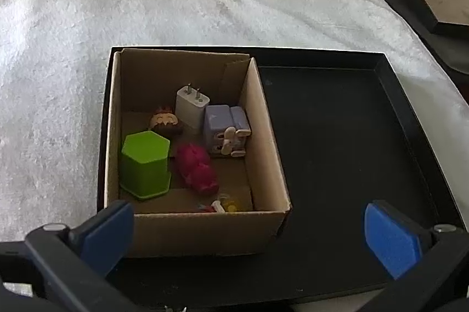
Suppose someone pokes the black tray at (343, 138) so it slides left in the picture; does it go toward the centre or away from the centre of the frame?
Toward the centre.
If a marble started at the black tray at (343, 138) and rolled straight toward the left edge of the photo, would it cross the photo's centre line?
Yes.
